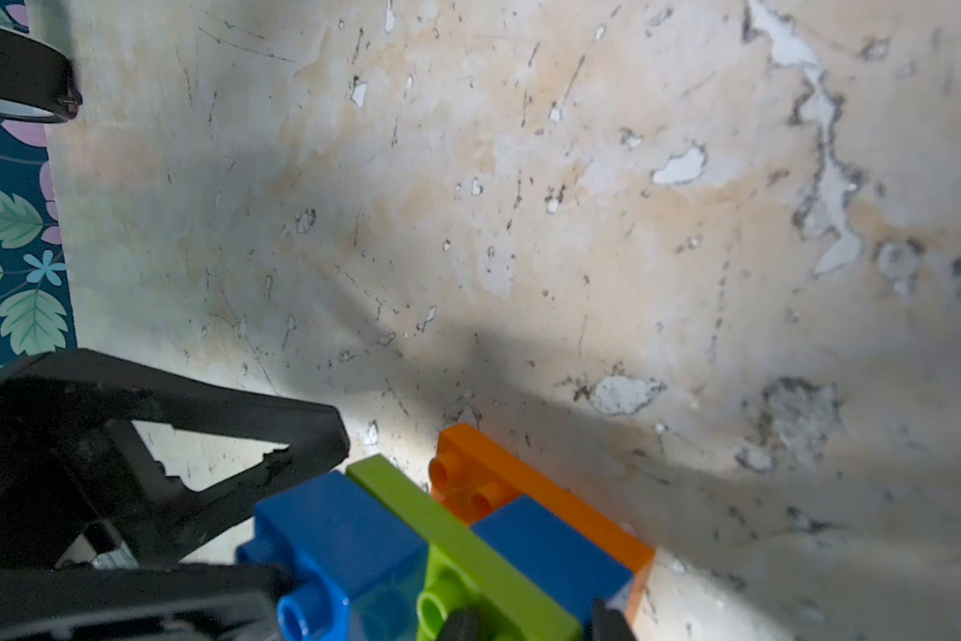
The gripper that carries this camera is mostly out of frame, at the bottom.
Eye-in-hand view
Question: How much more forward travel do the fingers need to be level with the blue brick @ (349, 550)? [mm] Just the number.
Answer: 7

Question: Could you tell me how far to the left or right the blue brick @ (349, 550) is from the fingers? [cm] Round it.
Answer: left by 3

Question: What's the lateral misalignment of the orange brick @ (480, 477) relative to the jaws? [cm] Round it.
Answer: left by 1

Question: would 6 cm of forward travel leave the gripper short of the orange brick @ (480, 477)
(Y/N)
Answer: N

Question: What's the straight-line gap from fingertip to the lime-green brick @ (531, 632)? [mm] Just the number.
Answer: 12

